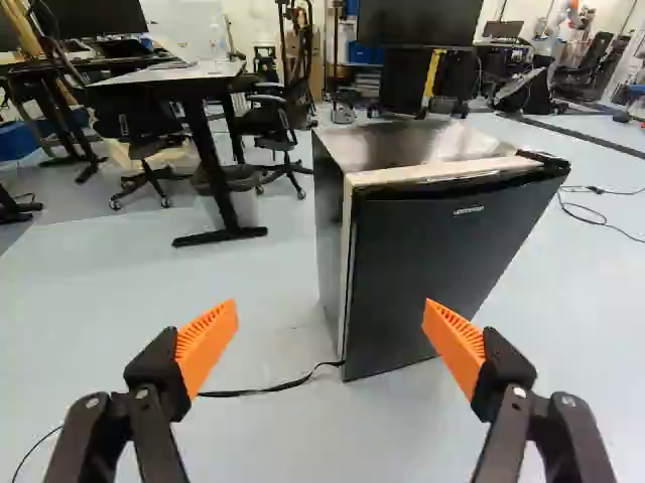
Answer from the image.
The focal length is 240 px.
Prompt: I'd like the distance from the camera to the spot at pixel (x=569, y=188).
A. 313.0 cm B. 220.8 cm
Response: B

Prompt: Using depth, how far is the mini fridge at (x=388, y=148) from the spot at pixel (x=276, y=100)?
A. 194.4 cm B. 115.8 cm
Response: B

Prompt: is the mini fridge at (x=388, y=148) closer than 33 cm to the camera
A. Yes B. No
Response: B

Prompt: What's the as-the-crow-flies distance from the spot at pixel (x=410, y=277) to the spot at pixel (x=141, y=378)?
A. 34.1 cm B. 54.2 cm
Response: B

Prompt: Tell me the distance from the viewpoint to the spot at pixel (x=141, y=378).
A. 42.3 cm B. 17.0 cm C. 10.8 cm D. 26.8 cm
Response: C

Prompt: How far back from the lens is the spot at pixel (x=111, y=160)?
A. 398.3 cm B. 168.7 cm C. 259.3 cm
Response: C

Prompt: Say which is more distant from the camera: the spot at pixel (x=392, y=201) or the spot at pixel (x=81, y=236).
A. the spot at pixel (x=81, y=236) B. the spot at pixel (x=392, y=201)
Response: A

